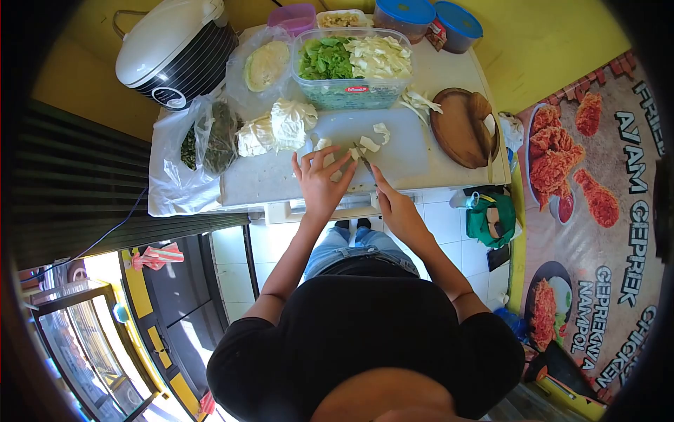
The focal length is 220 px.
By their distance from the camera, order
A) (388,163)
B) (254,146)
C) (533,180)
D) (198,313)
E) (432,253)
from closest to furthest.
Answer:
1. (432,253)
2. (254,146)
3. (388,163)
4. (533,180)
5. (198,313)

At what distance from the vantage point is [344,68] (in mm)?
296

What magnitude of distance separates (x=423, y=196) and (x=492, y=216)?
19.29 inches

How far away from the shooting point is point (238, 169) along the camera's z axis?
40.9 cm

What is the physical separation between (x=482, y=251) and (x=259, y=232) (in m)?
1.60

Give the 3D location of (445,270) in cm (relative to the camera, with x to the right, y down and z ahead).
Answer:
(18.9, 11.4, 34.6)

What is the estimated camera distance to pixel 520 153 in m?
1.18

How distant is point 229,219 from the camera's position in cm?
101.6

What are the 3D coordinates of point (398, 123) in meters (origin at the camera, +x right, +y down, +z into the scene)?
(0.116, -0.172, 0.409)

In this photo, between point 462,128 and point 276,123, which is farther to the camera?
point 462,128

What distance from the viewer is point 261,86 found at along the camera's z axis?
376 millimetres

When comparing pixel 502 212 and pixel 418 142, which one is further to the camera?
pixel 502 212

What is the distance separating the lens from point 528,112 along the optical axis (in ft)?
3.17

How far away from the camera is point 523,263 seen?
3.994 ft

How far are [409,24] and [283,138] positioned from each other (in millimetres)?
403

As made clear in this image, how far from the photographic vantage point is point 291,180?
1.359ft

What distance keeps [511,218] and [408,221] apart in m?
1.26

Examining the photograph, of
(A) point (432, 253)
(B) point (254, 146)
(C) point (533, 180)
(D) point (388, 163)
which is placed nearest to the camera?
(A) point (432, 253)

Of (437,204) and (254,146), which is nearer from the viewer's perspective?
(254,146)

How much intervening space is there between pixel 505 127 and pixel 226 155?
4.904 feet

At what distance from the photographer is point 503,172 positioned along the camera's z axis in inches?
16.71

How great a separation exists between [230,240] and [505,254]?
2.09 meters

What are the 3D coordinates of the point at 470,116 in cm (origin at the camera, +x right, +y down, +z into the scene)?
(29.6, -20.9, 39.8)
